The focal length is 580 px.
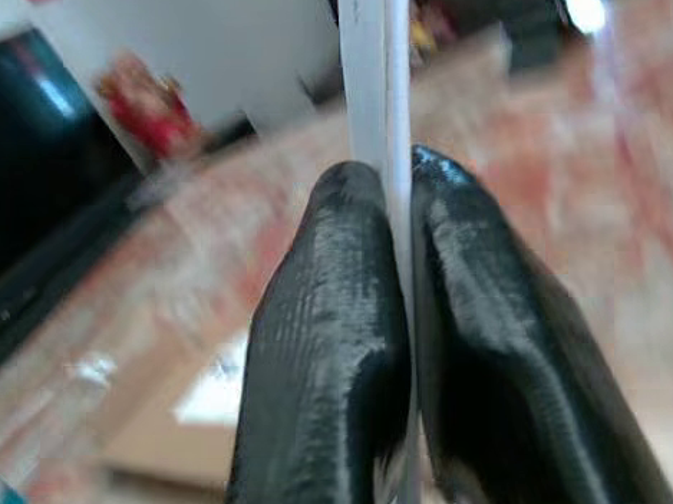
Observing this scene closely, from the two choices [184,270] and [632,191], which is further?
[184,270]

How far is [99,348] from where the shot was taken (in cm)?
65.9

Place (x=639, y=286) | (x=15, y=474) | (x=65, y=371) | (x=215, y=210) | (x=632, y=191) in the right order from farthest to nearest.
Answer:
(x=215, y=210)
(x=65, y=371)
(x=15, y=474)
(x=632, y=191)
(x=639, y=286)

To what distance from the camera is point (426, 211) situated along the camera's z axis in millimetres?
72

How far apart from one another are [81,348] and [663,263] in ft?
2.026

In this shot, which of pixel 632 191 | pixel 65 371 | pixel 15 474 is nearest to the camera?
pixel 632 191

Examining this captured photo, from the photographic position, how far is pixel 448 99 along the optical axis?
756mm

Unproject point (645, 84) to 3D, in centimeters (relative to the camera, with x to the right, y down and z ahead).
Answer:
(27.4, -14.9, 50.9)

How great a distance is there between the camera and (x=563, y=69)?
636 millimetres

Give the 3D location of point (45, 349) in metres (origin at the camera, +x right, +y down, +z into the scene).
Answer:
(-0.377, 0.126, 0.756)

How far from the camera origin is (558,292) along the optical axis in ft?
0.224

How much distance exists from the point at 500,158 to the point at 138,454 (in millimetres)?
384

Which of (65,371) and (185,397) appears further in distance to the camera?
(65,371)

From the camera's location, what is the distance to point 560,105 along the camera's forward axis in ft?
1.838

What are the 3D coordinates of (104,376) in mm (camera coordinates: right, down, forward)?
(-232, 125, 585)

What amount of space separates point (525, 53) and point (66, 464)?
0.624 m

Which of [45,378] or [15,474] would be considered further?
[45,378]

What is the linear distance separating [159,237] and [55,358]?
272 mm

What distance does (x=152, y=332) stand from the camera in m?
0.620

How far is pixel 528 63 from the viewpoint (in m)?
0.661

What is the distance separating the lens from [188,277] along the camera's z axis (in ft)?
2.314

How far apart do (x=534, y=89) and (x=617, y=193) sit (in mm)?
275

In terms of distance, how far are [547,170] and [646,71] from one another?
16.7cm
